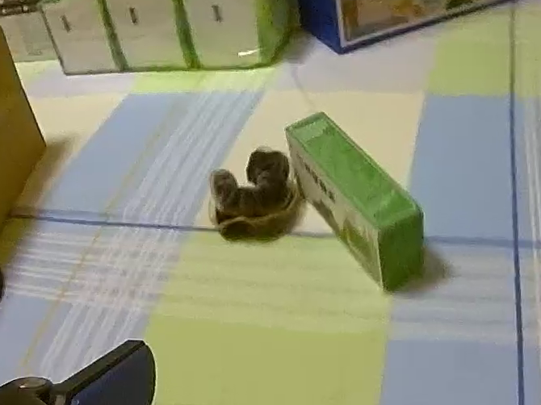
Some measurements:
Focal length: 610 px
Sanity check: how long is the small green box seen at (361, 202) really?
12.8 cm end to end.
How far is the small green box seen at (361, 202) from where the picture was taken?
Close to 34.8 cm.
